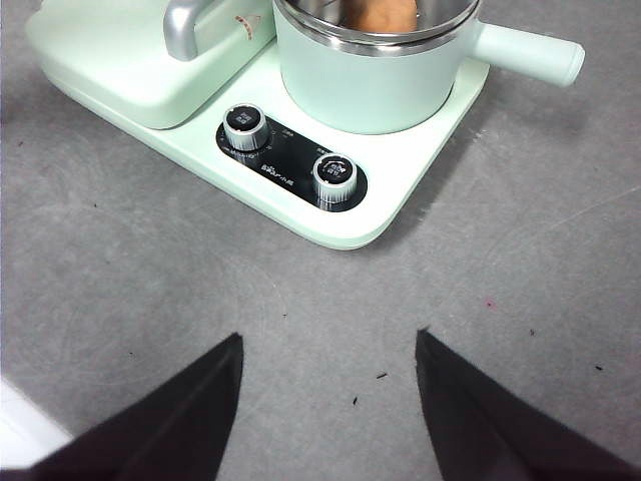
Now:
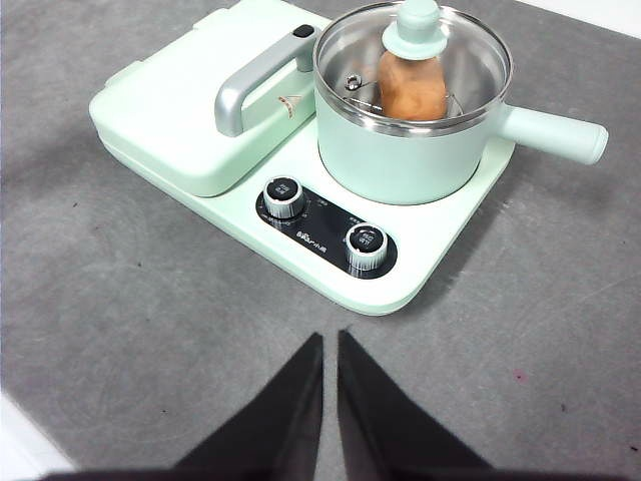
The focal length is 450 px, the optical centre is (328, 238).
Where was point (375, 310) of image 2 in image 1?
[345, 244]
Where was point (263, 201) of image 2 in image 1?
[224, 133]
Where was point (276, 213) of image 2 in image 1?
[239, 146]
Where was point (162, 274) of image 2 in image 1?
[121, 214]
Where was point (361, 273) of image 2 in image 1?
[330, 206]
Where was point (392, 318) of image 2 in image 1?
[362, 252]
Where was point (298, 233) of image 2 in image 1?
[263, 167]
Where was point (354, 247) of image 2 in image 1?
[322, 178]
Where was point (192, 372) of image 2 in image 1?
[159, 313]
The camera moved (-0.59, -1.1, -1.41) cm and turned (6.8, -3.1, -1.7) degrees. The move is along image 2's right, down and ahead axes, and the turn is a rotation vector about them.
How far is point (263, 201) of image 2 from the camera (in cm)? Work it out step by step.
Same point in image 1: (224, 133)
Lens distortion: small
Corrected for the turn = (224, 133) rotated by (-6.8, 3.1, 1.7) degrees = (253, 186)
Shift in y = 186 − 201 = -15 px
Pixels from centre = 186 − 238 = -52 px
Depth = (focal length × move down − pixels from centre × move ahead) / shift = (450 × (-1.1) − (-52) × (-1.41)) / (-15) = (-495 − 73.32) / (-15) = -568.32 / (-15) = 37.9 cm
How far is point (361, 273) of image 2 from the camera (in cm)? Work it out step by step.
Same point in image 1: (330, 206)
Lens distortion: small
Corrected for the turn = (330, 206) rotated by (-6.8, 3.1, 1.7) degrees = (355, 260)
Shift in y = 260 − 273 = -13 px
Pixels from centre = 260 − 238 = 22 px
Depth = (focal length × move down − pixels from centre × move ahead) / shift = (450 × (-1.1) − 22 × (-1.41)) / (-13) = (-495 − (-31.02)) / (-13) = -463.98 / (-13) = 35.7 cm
